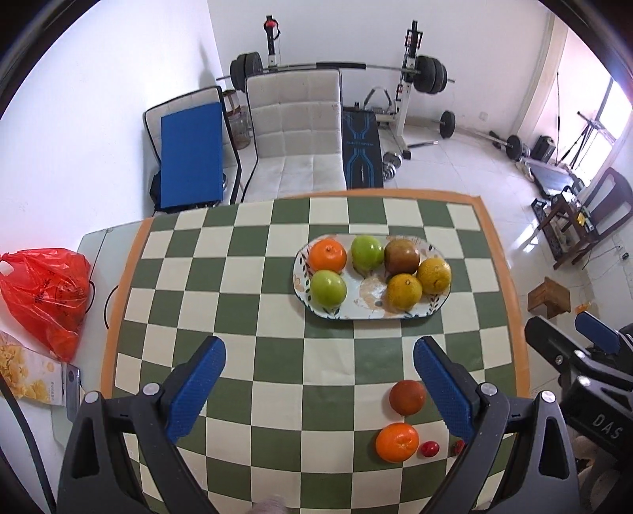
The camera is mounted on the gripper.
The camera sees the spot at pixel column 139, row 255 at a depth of 46 centimeters.
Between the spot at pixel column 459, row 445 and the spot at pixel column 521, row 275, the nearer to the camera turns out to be the spot at pixel column 459, row 445.
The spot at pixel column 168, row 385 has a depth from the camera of 7 centimeters.
